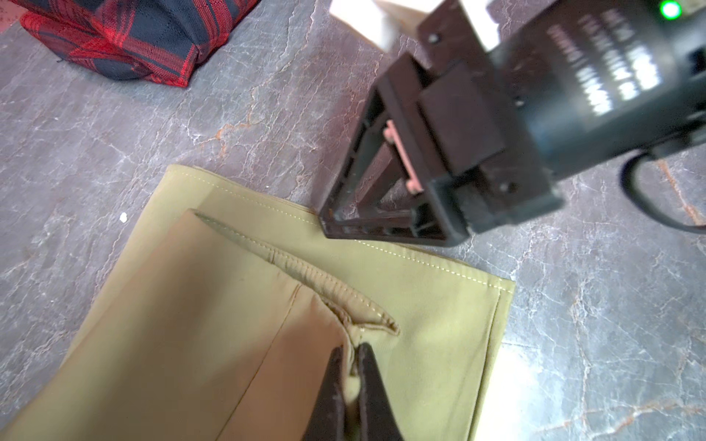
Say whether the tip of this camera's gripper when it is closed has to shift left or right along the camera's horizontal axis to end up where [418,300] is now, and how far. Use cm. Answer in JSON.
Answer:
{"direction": "right", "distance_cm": 4.2}

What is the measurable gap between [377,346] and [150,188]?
0.204m

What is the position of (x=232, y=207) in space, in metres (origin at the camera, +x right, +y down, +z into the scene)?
(-0.081, -0.007, 0.171)

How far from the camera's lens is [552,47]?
0.242 feet

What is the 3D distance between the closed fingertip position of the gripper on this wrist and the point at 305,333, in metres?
0.037

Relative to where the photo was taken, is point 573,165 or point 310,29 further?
point 310,29

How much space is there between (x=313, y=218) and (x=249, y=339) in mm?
78

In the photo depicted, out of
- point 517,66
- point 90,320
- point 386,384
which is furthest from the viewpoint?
point 90,320

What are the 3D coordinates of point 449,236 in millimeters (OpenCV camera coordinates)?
(36, 6, 91)

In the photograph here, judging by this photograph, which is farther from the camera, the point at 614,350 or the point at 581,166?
the point at 614,350

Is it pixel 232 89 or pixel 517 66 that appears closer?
pixel 517 66

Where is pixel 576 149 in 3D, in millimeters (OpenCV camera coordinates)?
(69, -20, 76)

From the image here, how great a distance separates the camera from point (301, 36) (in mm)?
244

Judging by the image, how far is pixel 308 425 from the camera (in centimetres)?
6.1

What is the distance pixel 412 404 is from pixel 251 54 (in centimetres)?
29.1

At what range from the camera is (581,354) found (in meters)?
0.148

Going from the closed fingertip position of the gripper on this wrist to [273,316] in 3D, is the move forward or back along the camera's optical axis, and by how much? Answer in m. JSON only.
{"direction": "forward", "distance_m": 0.037}

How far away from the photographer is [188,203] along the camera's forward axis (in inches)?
6.80

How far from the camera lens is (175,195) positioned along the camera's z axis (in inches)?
7.12

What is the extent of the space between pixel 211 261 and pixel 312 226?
6.3cm

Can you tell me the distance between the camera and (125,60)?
0.695 feet

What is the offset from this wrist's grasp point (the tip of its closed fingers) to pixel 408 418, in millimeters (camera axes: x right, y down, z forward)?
(31, 45, 33)

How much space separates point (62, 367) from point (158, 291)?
2.27 inches

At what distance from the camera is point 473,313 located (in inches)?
5.92

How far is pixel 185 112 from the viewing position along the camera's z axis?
220mm

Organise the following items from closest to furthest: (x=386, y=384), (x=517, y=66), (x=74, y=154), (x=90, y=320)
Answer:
(x=517, y=66) → (x=386, y=384) → (x=90, y=320) → (x=74, y=154)

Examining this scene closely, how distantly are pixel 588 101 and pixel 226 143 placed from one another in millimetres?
221
